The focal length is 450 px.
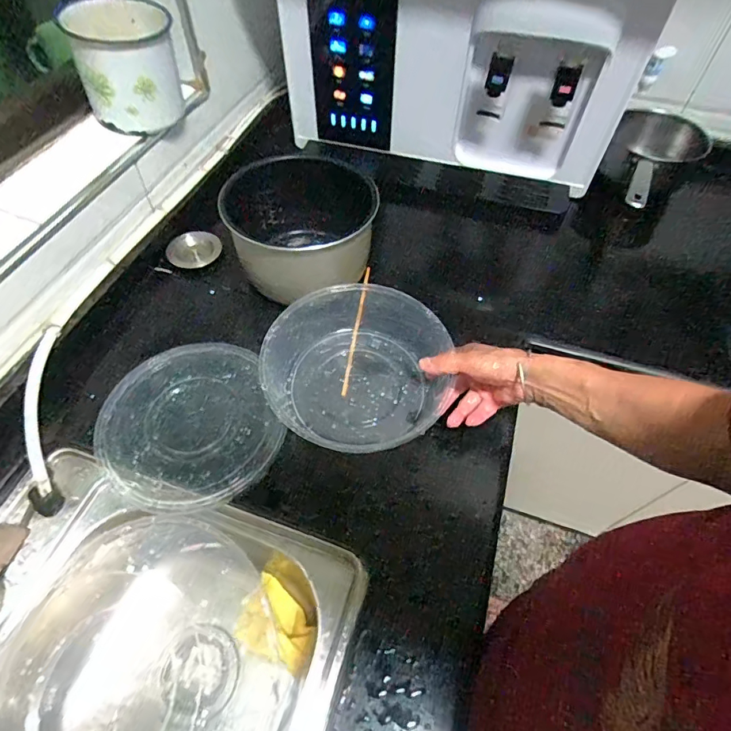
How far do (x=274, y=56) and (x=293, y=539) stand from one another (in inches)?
31.49

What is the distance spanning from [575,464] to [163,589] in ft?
2.615

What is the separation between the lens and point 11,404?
0.536 m

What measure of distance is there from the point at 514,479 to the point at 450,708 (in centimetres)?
69.4

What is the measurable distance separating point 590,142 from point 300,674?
0.907 metres

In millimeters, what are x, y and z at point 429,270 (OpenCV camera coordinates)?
(144, -215, 1027)

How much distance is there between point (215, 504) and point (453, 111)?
0.721m

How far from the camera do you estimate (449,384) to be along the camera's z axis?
0.595 meters

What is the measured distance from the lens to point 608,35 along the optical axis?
24.58 inches

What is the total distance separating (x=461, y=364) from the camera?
0.510 metres

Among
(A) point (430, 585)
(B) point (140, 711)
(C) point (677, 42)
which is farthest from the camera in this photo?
(C) point (677, 42)

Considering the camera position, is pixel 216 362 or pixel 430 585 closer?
pixel 430 585

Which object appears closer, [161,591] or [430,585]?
[430,585]

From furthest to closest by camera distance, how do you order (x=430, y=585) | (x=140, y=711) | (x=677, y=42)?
1. (x=677, y=42)
2. (x=140, y=711)
3. (x=430, y=585)

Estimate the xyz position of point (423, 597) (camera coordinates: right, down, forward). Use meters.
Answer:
(0.064, 0.253, 0.495)

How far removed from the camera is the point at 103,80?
0.585 metres

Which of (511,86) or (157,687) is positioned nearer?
(157,687)

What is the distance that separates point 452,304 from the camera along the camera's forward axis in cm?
109.5

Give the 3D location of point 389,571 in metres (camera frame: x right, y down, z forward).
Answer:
(0.027, 0.230, 0.507)

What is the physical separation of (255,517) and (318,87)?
0.731 metres

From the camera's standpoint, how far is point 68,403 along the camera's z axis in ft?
1.919

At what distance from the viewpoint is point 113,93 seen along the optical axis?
599mm

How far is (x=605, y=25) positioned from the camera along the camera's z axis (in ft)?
2.021
